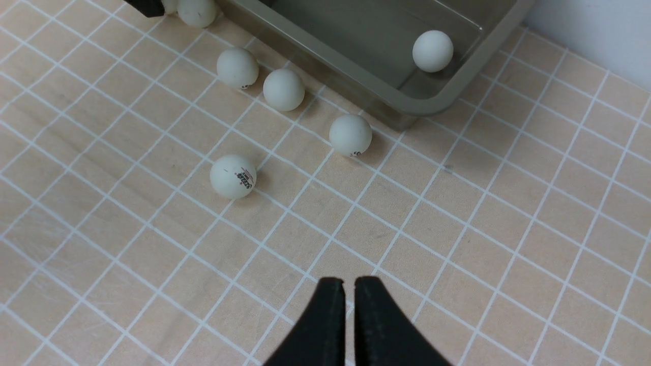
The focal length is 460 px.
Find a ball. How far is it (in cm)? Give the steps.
Location: (234, 176)
Endpoints: (212, 166), (253, 186)
Span in pixels = √((253 − 212)² + (186 − 166)²) = 46 px
Physical span ≈ 3.9 cm
Distance from the camera = focal length × physical span / span in pixels = 460 × 3.9 / 46 = 39.0 cm
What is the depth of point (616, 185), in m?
0.44
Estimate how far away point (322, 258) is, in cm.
40.3
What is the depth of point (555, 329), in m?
0.39
